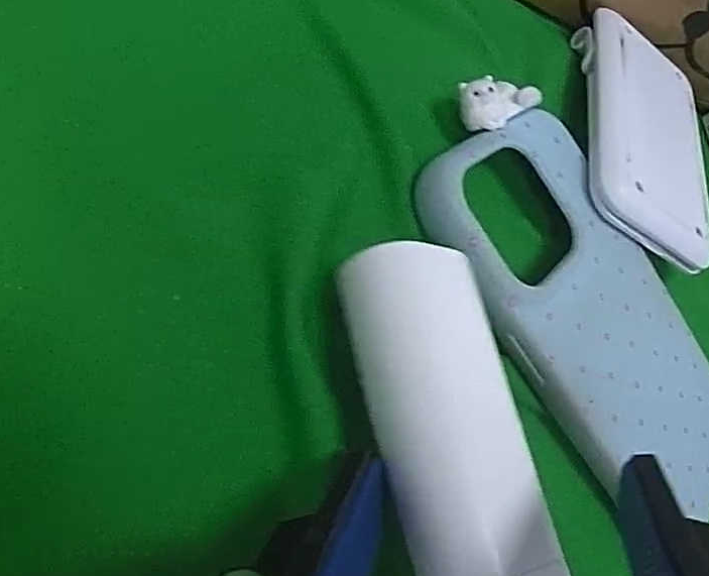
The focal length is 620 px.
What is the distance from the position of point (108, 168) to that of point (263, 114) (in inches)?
1.73

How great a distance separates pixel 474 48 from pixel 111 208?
138mm

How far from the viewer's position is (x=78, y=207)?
12.6cm

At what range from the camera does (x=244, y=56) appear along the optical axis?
0.158 meters

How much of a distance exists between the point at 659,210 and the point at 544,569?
13.6cm

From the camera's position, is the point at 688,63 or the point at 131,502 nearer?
the point at 131,502

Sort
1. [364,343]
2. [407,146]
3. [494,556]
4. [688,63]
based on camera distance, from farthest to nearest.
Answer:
[688,63] → [407,146] → [364,343] → [494,556]

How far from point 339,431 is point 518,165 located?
0.108 m

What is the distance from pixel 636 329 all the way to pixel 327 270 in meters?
0.106

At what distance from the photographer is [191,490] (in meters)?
0.120

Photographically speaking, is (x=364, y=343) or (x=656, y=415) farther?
(x=656, y=415)

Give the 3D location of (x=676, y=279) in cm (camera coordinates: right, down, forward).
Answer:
(13.1, -0.4, 22.9)

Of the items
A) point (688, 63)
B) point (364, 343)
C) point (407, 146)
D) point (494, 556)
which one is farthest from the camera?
point (688, 63)

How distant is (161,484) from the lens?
0.387 feet

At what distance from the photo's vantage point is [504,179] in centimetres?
19.1

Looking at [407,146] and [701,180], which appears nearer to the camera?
[407,146]

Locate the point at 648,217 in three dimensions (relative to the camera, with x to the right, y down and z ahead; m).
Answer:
(0.099, -0.025, 0.193)

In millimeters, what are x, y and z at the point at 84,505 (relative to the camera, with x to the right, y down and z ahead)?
(-55, 41, 109)

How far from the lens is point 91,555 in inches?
4.19

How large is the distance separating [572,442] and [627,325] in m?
0.045

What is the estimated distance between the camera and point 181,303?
13.2cm

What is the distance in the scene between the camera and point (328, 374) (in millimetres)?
143

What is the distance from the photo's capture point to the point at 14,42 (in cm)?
12.7
